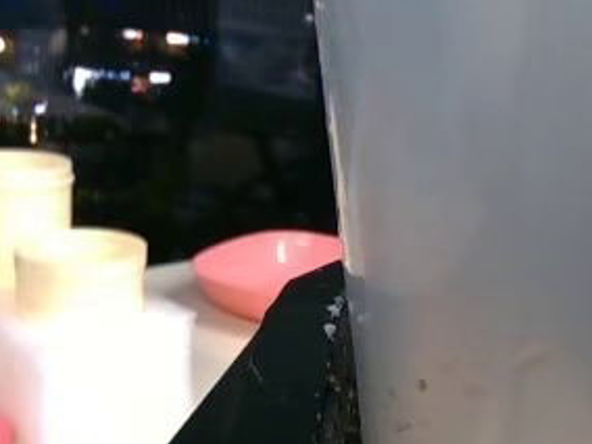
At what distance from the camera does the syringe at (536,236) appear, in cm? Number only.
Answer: 6.2
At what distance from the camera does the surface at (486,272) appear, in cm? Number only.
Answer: 6.4
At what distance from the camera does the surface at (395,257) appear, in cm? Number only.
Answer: 6.9
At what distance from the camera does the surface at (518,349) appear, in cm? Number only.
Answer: 6.6
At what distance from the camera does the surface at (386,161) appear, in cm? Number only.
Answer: 6.6
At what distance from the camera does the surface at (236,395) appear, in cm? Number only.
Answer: 7.0
